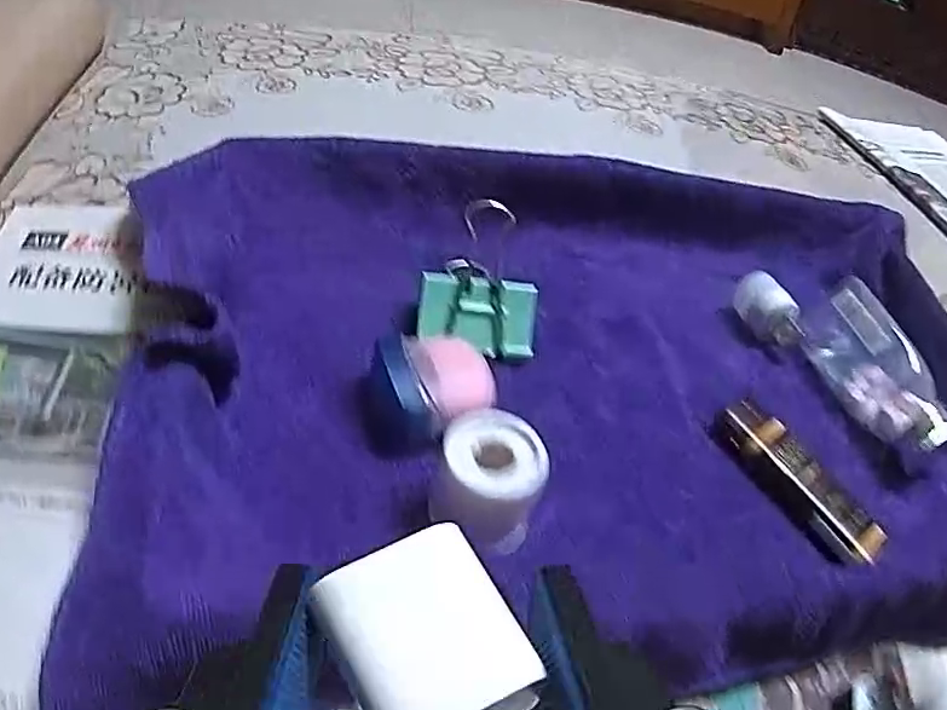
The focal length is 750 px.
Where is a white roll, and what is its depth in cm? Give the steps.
Location: (492, 472)
Edge pixels: (440, 459), (538, 498)
Apparent size = sqrt((538 - 440)^2 + (498 - 459)^2) = 105 px
Actual size ≈ 2.8 cm
Depth = focal length * actual size / apparent size = 750 * 2.8 / 105 = 20.0 cm
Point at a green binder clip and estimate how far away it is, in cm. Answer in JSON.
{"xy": [472, 302], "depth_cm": 26.1}
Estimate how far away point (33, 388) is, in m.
0.23
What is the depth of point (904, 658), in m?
0.21
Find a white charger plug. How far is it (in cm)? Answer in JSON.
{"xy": [438, 663], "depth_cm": 9.6}
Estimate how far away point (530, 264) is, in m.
0.31
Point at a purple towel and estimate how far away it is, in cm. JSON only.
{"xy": [237, 466], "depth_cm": 21.7}
